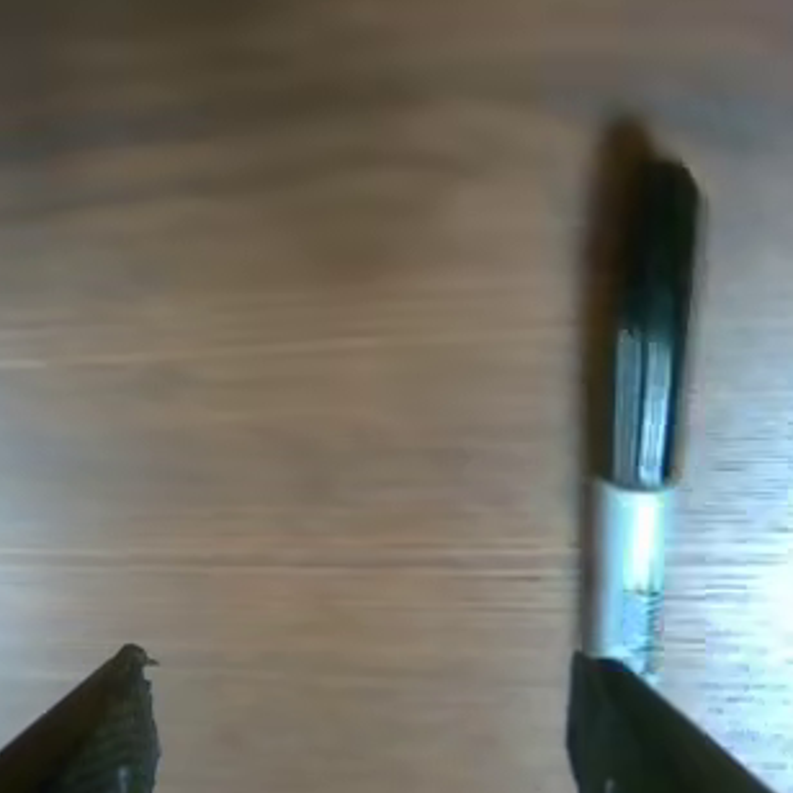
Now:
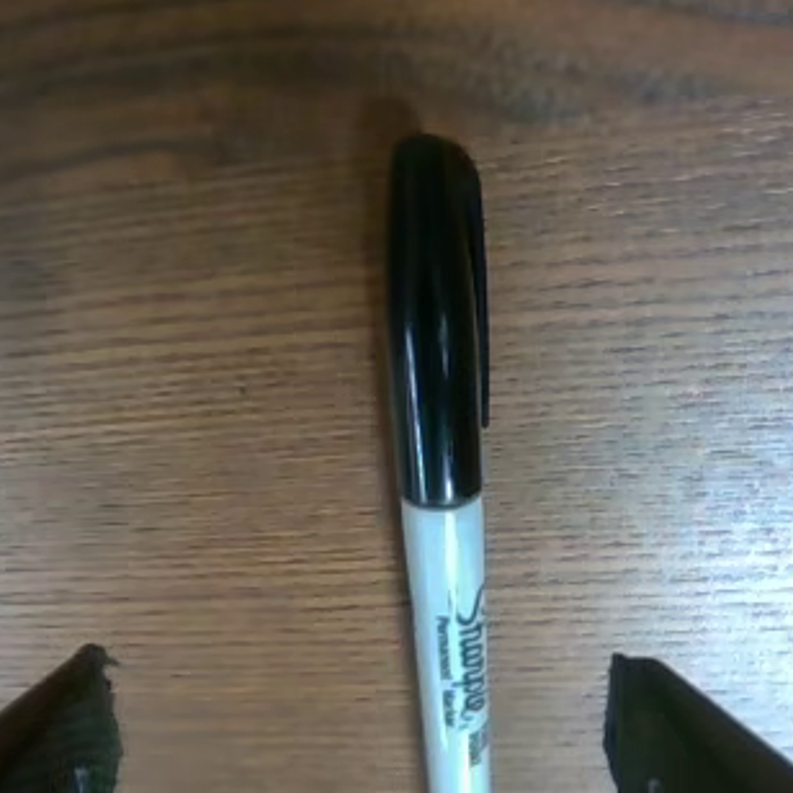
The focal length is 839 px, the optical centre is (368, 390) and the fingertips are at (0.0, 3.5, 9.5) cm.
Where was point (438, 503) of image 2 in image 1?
[640, 487]
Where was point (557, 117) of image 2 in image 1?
[786, 144]
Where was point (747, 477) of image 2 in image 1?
out of view
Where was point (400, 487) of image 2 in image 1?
[600, 471]
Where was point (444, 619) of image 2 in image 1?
[630, 591]
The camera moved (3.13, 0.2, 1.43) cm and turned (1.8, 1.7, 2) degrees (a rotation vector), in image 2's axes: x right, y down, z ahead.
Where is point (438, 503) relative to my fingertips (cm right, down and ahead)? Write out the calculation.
Match in image 1: (640, 487)
Lens distortion: small
Corrected for the turn = (640, 487) rotated by (-1.8, -1.7, -2) degrees = (617, 504)
Shift in x = 617 − 438 = 179 px
Pixels from centre = 617 − 368 = 249 px
Depth = (focal length × move right − pixels from centre × move ahead) / shift = (839 × 3.13 − 249 × 1.43) / 179 = (2626.07 − 356.07) / 179 = 2270 / 179 = 12.7 cm
Right of the camera = (x − centre x) × depth / focal length = (438 − 368) × 12.7 / 839 = 1.1 cm
Down from the camera = (y − centre y) × depth / focal length = (503 − 390) × 12.7 / 839 = 1.7 cm
From the fingertips = (right, down, depth) − fingertips = (1.1, 1.7, 12.7) − (0.0, 3.5, 9.5) = (1.1, -1.8, 3.2) cm
Between the fingers? no
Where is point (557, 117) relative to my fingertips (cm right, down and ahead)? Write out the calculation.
Match in image 1: (786, 144)
Lens distortion: small
Corrected for the turn = (786, 144) rotated by (-1.8, -1.7, -2) degrees = (744, 162)
Shift in x = 744 − 557 = 187 px
Pixels from centre = 744 − 368 = 376 px
Depth = (focal length × move right − pixels from centre × move ahead) / shift = (839 × 3.13 − 376 × 1.43) / 187 = (2626.07 − 537.68) / 187 = 2088.39 / 187 = 11.2 cm
Right of the camera = (x − centre x) × depth / focal length = (557 − 368) × 11.2 / 839 = 2.5 cm
Down from the camera = (y − centre y) × depth / focal length = (117 − 390) × 11.2 / 839 = -3.6 cm
From the fingertips = (right, down, depth) − fingertips = (2.5, -3.6, 11.2) − (0.0, 3.5, 9.5) = (2.5, -7.1, 1.7) cm
Between the fingers? no
